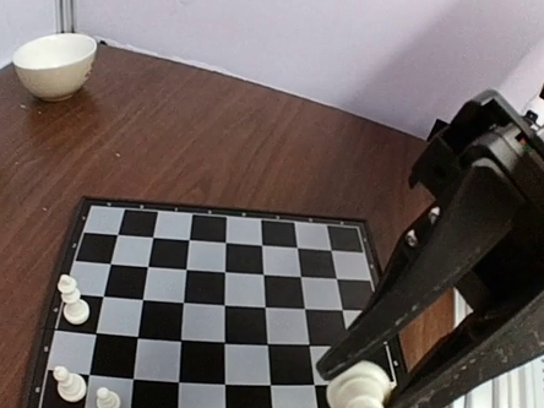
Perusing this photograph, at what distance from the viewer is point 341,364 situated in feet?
0.355

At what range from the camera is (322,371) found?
11.1cm

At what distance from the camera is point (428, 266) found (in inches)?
4.26

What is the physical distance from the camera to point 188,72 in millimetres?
607

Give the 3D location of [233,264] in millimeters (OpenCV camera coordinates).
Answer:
(-32, 49, 338)

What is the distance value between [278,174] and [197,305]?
0.201 m

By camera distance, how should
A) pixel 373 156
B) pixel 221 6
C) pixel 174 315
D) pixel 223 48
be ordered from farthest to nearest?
pixel 223 48 > pixel 221 6 > pixel 373 156 > pixel 174 315

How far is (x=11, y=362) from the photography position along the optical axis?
25.3cm

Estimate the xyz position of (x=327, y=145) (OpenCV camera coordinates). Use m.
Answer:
(0.071, -0.075, 0.520)

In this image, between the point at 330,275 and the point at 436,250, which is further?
the point at 330,275

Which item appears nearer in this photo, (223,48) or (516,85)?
(516,85)

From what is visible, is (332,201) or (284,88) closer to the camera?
(332,201)

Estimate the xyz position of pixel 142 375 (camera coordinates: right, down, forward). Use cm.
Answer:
(-9.0, 11.5, 25.5)

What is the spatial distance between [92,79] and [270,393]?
50.5 cm

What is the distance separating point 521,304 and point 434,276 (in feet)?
0.096

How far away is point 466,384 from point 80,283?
0.937ft

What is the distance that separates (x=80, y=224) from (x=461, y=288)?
12.19 inches

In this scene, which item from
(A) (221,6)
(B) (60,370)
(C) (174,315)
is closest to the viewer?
(B) (60,370)

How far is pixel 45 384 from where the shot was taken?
235 mm

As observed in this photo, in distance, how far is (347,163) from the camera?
1.639ft

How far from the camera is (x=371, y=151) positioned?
1.736ft

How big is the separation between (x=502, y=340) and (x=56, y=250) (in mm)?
349

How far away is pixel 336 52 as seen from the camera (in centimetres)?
60.1
